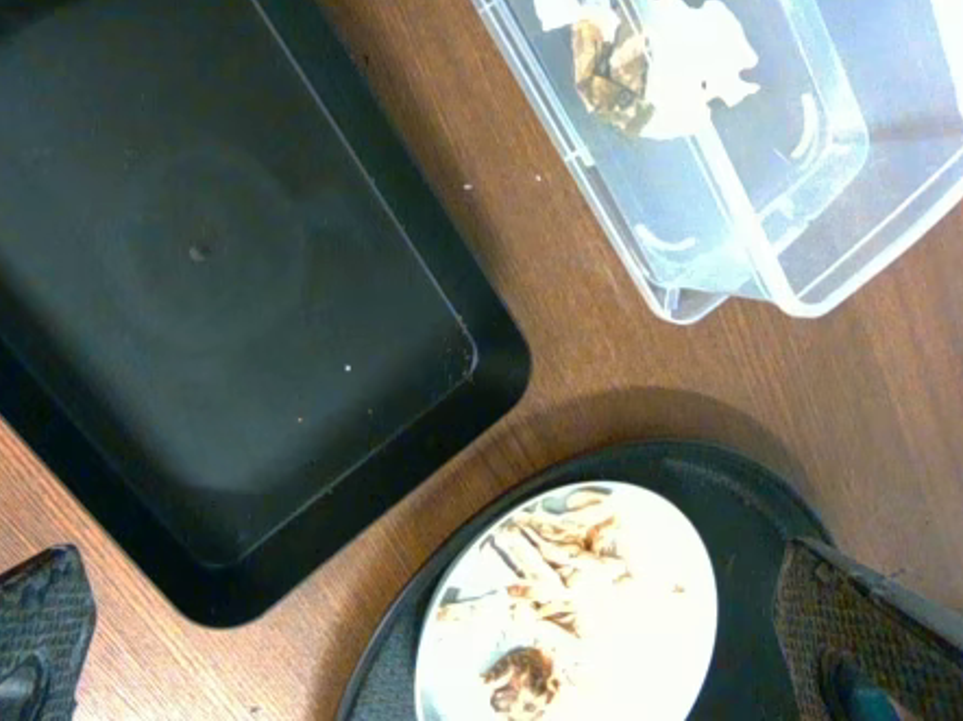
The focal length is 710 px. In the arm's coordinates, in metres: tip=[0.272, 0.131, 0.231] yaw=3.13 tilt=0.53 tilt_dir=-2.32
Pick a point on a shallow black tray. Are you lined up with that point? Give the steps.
Shallow black tray: pixel (62, 114)
Spot straight below the gripper: (242, 366)
Gap right in the picture ≈ -0.069 m
Gap up in the picture ≈ 0.103 m
Picture right, in the arm's axes = (cos(yaw), sin(yaw)) = (cos(3.13), sin(3.13)) = (-1.000, 0.012)
Picture up, in the arm's axes = (-sin(yaw), cos(yaw)) = (-0.012, -1.000)
Move = gap right × picture right + gap up × picture up = -0.069 × (-1.000, 0.012) + 0.103 × (-0.012, -1.000) = (0.068, -0.104) m
New position = tip + move = (0.272, 0.131) + (0.068, -0.104) = (0.340, 0.027) m
Length of the move = √(0.068² + (-0.104)²) = 0.124 m
Lined up (within 0.02 m)? 0.124 ≥ 0.02, so no
